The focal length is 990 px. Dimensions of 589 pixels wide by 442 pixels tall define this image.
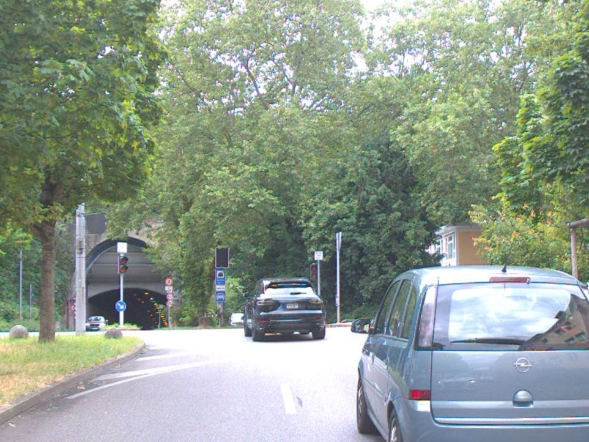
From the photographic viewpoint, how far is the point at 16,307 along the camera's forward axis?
73093mm

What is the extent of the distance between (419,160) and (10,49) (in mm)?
37862

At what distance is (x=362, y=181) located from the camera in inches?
1877

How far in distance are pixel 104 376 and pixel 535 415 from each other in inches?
421

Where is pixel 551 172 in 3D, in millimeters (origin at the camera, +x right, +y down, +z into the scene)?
(3972, -714, 15143)

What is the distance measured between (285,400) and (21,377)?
409cm

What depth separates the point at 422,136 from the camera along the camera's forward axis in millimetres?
44932

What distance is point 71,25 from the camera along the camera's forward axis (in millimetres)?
13669

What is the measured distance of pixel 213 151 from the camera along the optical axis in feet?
201

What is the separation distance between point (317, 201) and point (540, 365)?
43.9m

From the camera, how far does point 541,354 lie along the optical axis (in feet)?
20.1

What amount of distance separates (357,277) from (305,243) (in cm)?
391

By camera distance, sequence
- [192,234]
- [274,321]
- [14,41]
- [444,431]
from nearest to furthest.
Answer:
[444,431], [14,41], [274,321], [192,234]

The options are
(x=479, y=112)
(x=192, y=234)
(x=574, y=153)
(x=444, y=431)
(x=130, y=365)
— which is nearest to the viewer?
(x=444, y=431)

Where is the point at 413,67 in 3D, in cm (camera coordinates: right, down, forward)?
(667, -823, 5567)

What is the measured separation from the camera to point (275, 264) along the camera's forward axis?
2147 inches

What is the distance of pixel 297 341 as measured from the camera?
26.5 meters

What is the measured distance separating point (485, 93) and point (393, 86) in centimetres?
798

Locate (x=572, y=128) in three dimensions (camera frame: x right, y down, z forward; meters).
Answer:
(4.12, -1.30, 14.50)

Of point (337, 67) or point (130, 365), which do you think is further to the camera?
point (337, 67)

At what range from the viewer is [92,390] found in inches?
537

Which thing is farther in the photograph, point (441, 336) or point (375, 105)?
point (375, 105)

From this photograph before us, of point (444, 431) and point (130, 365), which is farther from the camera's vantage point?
point (130, 365)
